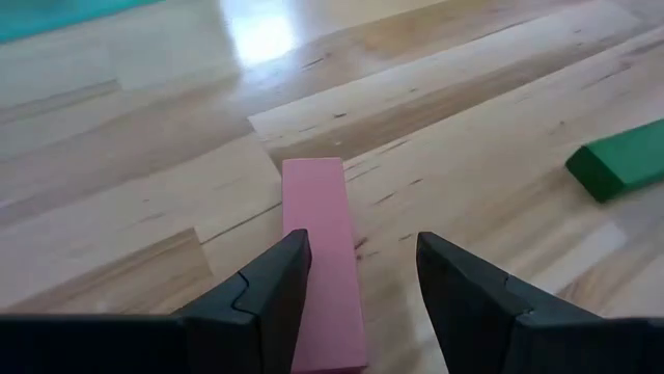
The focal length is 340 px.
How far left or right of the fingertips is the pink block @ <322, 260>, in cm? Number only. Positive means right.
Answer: -1.4
